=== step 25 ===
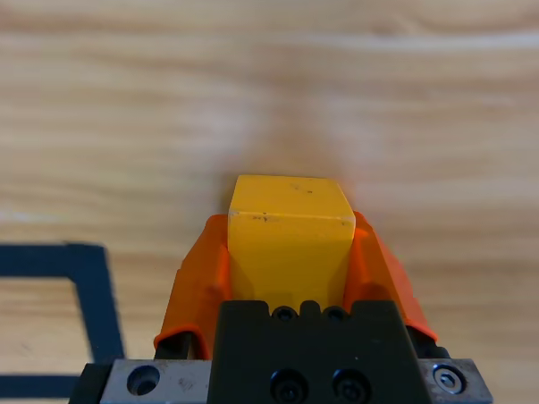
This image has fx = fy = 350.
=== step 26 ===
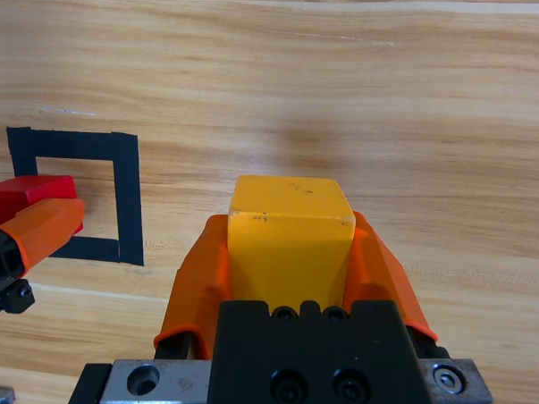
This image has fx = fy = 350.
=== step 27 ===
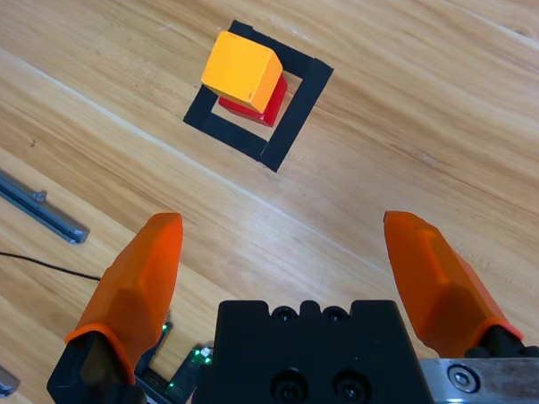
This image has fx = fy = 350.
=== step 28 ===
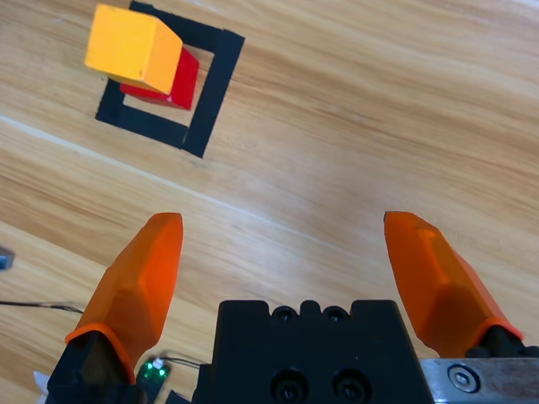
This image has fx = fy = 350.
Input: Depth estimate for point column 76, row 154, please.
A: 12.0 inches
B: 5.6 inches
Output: A
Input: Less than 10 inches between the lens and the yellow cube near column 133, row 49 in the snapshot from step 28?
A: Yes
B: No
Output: A
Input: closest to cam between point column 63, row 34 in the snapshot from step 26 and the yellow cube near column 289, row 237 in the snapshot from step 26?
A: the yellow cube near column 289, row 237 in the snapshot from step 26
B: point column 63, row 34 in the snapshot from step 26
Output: A
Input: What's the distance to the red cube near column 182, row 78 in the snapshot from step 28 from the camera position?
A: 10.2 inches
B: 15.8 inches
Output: A
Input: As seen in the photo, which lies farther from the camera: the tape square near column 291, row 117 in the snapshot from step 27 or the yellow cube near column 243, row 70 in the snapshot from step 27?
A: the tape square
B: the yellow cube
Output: A
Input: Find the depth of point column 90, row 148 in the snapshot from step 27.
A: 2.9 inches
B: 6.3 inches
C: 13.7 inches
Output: C
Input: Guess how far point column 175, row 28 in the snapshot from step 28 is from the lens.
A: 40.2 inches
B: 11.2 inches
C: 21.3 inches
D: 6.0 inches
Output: B
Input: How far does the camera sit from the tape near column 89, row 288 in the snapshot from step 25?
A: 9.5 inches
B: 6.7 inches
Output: B
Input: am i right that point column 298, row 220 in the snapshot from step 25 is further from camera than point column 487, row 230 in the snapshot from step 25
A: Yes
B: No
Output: B
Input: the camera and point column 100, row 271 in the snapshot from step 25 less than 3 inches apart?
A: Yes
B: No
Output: B
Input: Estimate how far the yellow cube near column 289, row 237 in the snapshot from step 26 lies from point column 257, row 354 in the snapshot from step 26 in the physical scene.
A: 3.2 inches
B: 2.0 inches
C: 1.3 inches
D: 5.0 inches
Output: B
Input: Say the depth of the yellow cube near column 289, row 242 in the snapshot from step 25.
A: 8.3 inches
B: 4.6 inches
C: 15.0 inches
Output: B
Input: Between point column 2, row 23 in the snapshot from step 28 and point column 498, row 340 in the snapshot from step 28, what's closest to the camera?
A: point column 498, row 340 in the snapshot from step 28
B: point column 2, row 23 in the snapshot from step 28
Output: A
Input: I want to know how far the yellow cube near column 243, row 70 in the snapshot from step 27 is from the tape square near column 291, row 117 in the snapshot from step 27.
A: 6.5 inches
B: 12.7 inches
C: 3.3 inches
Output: C
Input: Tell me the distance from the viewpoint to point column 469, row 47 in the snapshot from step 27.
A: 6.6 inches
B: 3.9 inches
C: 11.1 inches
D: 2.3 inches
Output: C
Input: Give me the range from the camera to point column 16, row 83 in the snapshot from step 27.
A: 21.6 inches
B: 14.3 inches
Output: B
